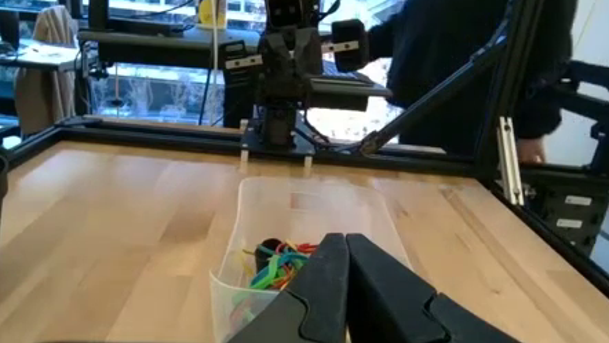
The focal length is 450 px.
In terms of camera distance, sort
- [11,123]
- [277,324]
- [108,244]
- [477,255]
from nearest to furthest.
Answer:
[277,324] → [108,244] → [477,255] → [11,123]

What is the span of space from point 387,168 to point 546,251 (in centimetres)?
29.1

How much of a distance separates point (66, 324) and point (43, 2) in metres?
2.937

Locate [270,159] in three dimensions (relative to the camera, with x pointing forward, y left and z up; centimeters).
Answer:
(75.0, 5.7, 2.1)

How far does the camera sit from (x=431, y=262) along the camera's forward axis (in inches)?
19.35

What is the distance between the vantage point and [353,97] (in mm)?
1107

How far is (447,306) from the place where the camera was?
0.069 m

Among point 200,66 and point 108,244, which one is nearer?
point 108,244

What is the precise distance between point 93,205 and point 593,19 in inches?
129.84

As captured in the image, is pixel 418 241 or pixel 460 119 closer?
pixel 418 241

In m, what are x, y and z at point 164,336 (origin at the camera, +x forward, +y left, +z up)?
(0.334, 0.107, -0.126)

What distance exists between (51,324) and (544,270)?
1.627 ft

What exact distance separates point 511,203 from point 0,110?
2.715 metres

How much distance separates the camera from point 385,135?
30.68 inches

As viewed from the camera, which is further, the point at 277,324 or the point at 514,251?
the point at 514,251

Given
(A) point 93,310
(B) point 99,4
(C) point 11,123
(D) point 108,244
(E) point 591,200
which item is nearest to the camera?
(A) point 93,310

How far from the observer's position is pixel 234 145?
2.499 ft

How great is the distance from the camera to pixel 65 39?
2341 millimetres

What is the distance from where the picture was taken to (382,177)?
74.9cm

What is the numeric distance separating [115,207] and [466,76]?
583mm

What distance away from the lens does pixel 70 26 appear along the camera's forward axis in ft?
7.816

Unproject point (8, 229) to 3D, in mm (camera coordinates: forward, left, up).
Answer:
(451, 308, -60)

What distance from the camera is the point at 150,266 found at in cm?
42.1
